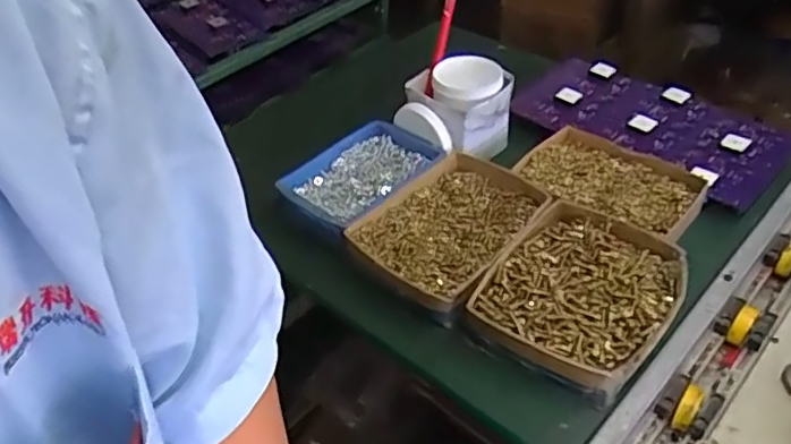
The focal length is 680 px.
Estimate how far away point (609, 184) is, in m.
0.845
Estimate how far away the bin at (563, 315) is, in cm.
73.4
